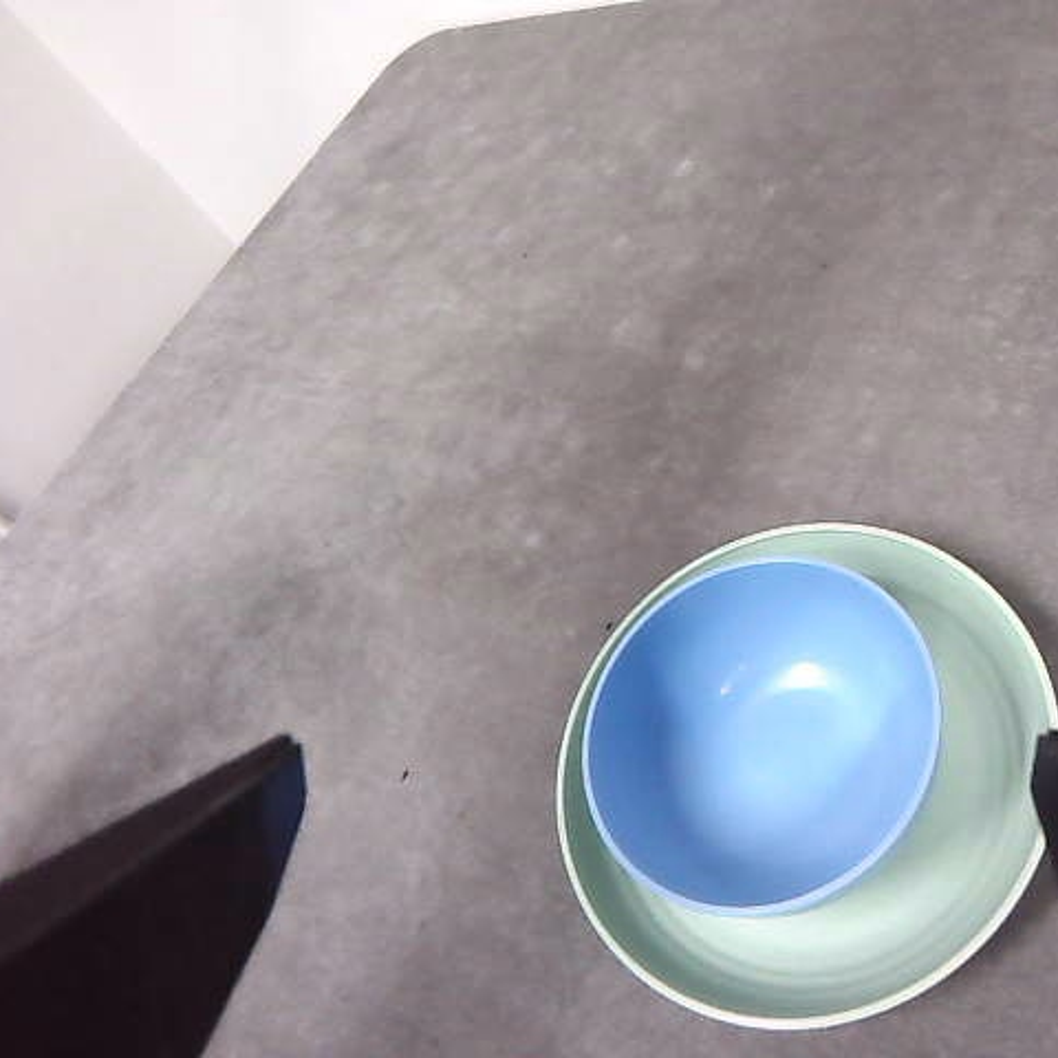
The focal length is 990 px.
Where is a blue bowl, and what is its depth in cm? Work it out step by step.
Location: (761, 748)
Endpoints: (761, 560), (761, 913)
Size in pixels = 913 - 560 = 353 px
True size: about 13.4 cm
Depth = focal length * true size / size in pixels = 990 * 13.4 / 353 = 37.6 cm
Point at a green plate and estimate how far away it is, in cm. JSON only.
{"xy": [829, 964], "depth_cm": 36.0}
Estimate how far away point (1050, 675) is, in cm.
39.0
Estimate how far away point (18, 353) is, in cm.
139.3
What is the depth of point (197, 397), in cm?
78.1
